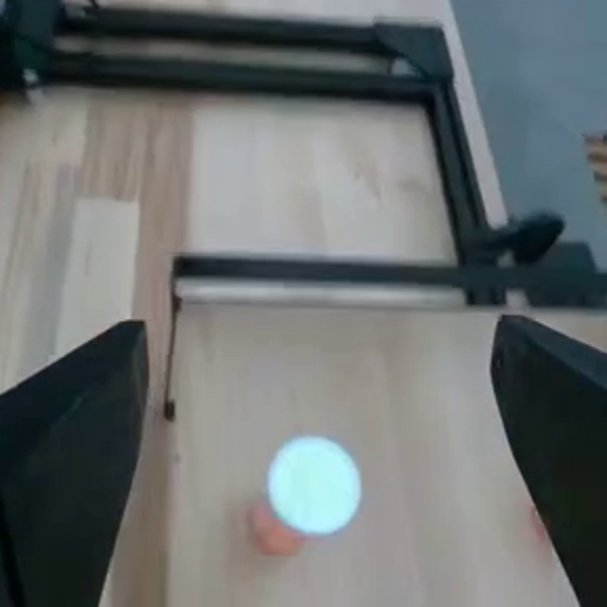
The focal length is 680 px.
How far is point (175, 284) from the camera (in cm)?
26.0
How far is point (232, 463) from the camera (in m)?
0.25
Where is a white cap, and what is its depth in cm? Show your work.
Position in the image: (314, 469)
Endpoints: (314, 437), (314, 534)
Size in pixels = 534 - 437 = 97 px
Physical size: about 2.6 cm
Depth = focal length * physical size / size in pixels = 680 * 2.6 / 97 = 18.2 cm
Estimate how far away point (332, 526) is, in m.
0.18
